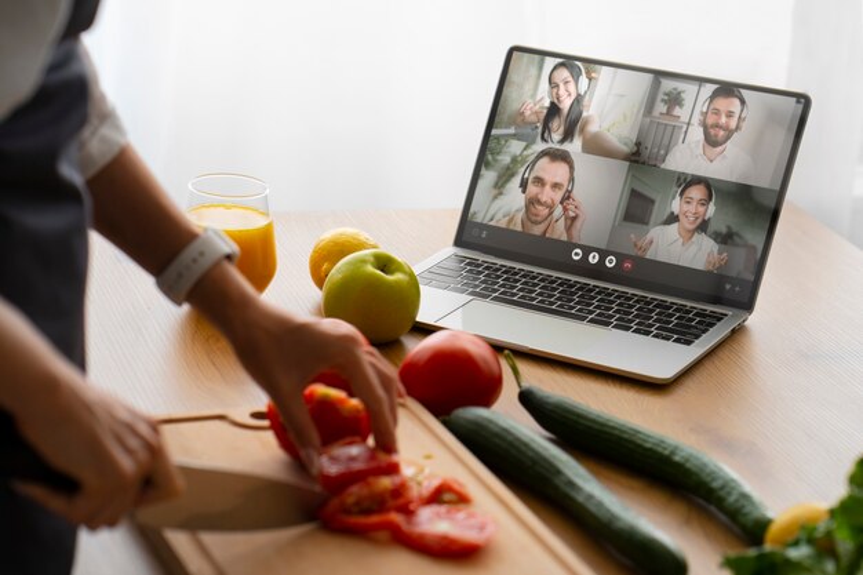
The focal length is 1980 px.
In real life, the glass of orange juice at pixel x=237, y=219 is about 11 cm long.
Measured point to point, the red tomato at pixel x=452, y=372 and the laptop keyboard at pixel x=572, y=299 are 24 cm apart.
Between the laptop at pixel x=616, y=214 and the red tomato at pixel x=452, y=372, the greater distance from the camera belongs to the laptop.
End to end, the laptop keyboard at pixel x=572, y=299 spans about 26 cm.
The physical width of the laptop at pixel x=616, y=214 comes out to 33 cm.
Measured from the camera, the laptop keyboard at pixel x=572, y=299 is 178 cm away.
A gripper closing on the kitchen knife at pixel x=235, y=501 needs an opening of about 4 cm.
